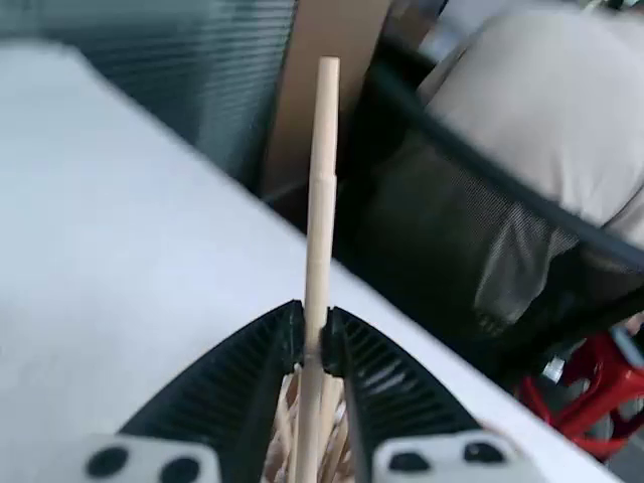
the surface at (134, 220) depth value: 507 mm
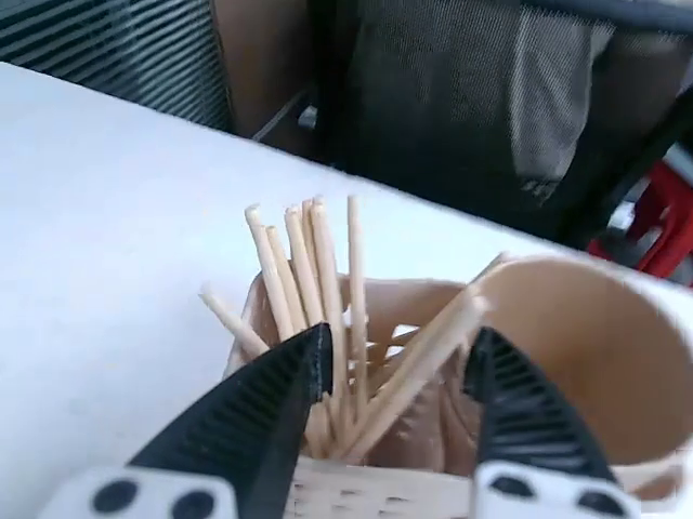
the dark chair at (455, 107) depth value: 622 mm
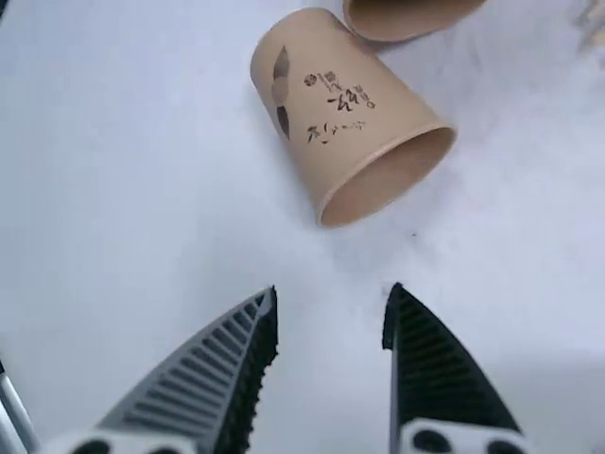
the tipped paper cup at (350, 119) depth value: 170 mm
